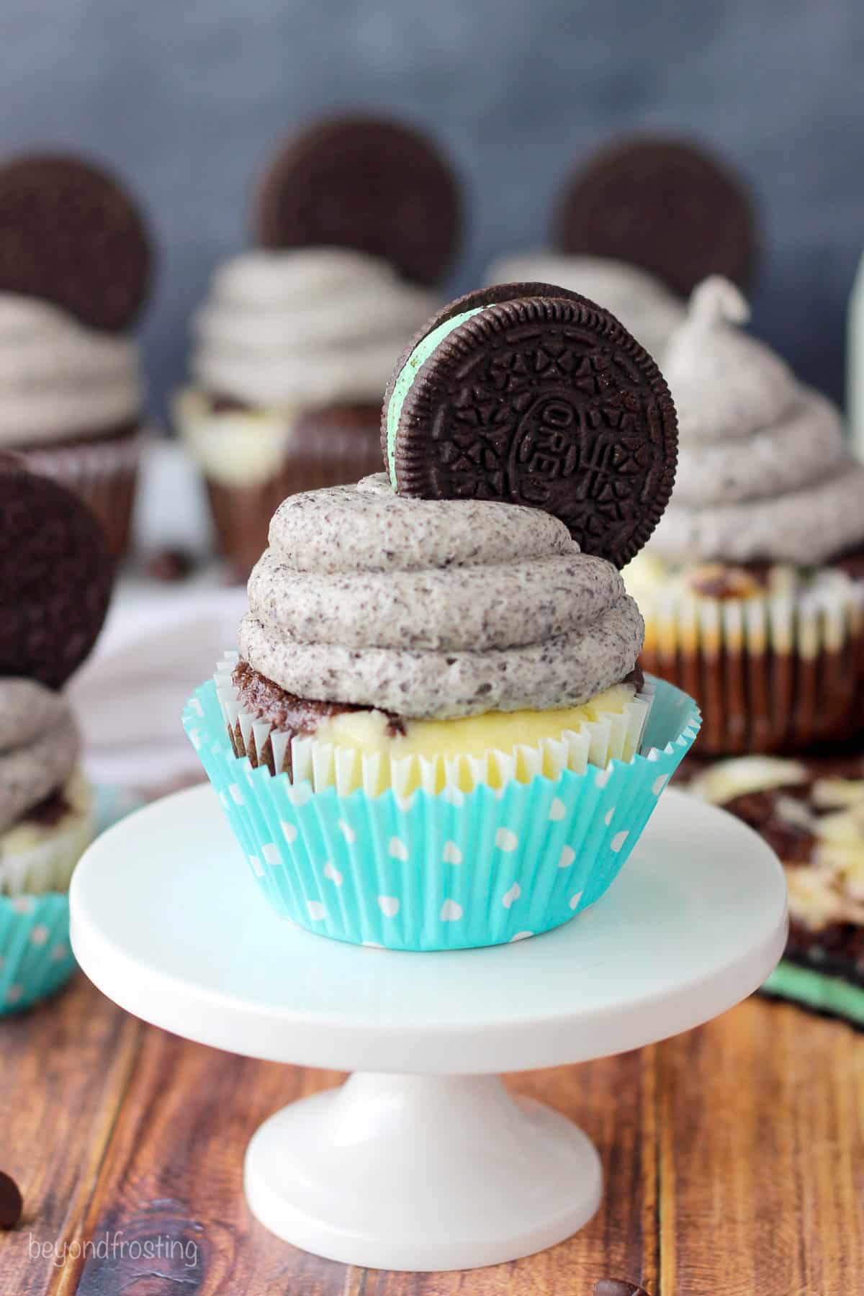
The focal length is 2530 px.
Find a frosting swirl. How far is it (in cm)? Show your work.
Position in the image: (434, 607)
Opposite edges: (251, 587), (640, 630)
Size in pixels = sqrt((640 - 251)**2 + (630 - 587)**2) = 391 px
Real size ~ 5.6 cm
Distance = focal length * real size / size in pixels = 2530 * 5.6 / 391 = 36.2 cm
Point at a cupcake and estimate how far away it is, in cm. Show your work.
Position in the image: (459, 647)
Opposite edges: (366, 942), (567, 294)
Size in pixels = sqrt((567 - 366)**2 + (942 - 294)**2) = 678 px
Real size ~ 9.9 cm
Distance = focal length * real size / size in pixels = 2530 * 9.9 / 678 = 36.9 cm
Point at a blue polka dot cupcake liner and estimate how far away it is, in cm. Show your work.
Position in the image: (439, 840)
Opposite edges: (241, 848), (641, 829)
Size in pixels = sqrt((641 - 241)**2 + (848 - 829)**2) = 400 px
Real size ~ 5.9 cm
Distance = focal length * real size / size in pixels = 2530 * 5.9 / 400 = 37.3 cm
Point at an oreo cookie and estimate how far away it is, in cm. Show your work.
Position in the image: (535, 414)
Opposite edges: (403, 356), (672, 476)
Size in pixels = sqrt((672 - 403)**2 + (476 - 356)**2) = 295 px
Real size ~ 4.3 cm
Distance = focal length * real size / size in pixels = 2530 * 4.3 / 295 = 36.9 cm
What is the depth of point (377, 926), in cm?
37.3
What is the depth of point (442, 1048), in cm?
34.6
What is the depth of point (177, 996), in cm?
35.5
